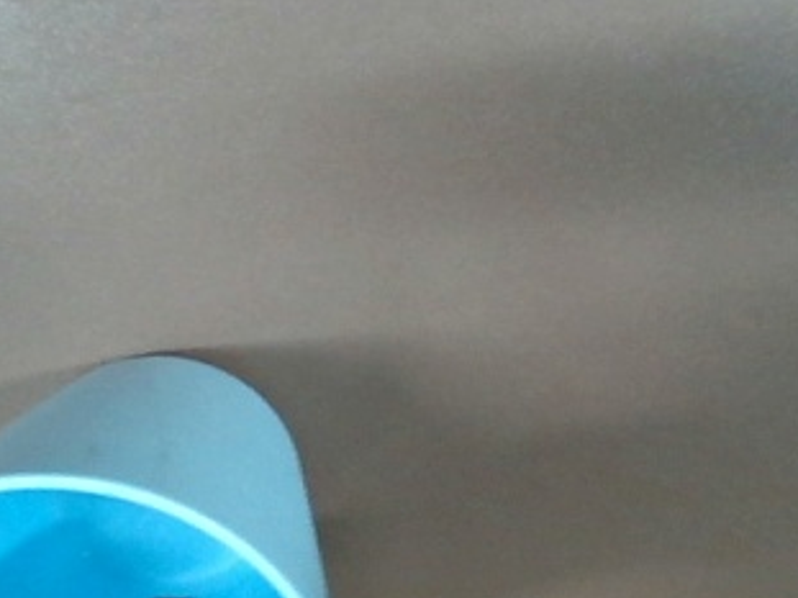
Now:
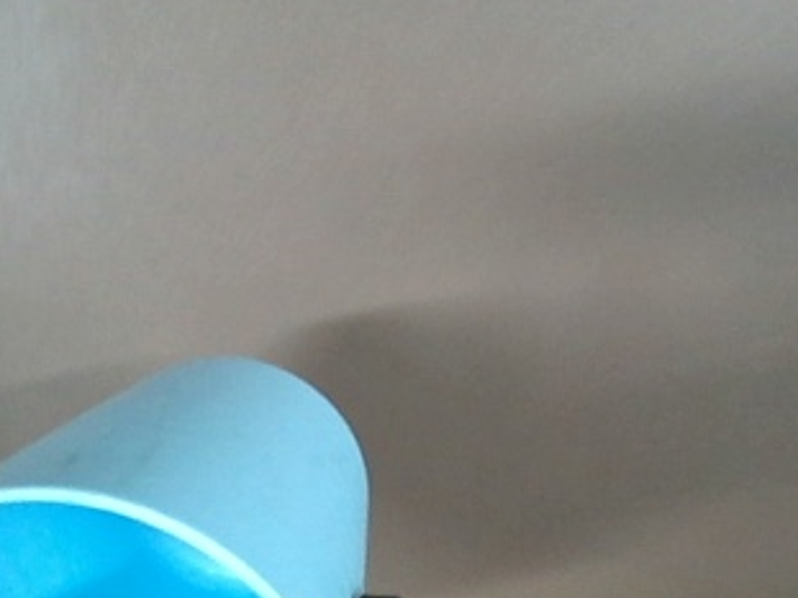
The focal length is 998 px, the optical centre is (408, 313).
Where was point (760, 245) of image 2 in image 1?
out of view
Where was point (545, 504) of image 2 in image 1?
[614, 485]
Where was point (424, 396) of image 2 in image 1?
[469, 339]
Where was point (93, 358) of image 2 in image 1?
[31, 269]
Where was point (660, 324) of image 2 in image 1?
[782, 259]
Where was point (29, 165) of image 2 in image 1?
out of view
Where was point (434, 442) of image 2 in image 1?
[479, 400]
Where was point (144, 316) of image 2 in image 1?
[102, 216]
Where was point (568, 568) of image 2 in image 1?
[637, 566]
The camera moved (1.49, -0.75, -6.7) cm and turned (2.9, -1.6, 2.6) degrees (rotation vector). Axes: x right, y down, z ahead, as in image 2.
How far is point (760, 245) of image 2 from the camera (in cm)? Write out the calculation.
Match in image 1: out of view, so can't triangulate
Depth ≈ 27.0 cm
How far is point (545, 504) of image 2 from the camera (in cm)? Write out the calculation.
Match in image 1: (614, 485)
Lens distortion: small
With the camera's turn undone = (614, 485) rotated by (-2.9, 1.6, -2.6) degrees = (654, 528)
Disparity in x = 654 - 545 = 109 px
Pixels from centre = 654 - 408 = 246 px
Depth = (focal length × move right - pixels from centre × move ahead) / disparity = (998 × 1.49 - 246 × (-6.7)) / 109 = (1487.02 - (-1648.2)) / 109 = 3135.22 / 109 = 28.8 cm
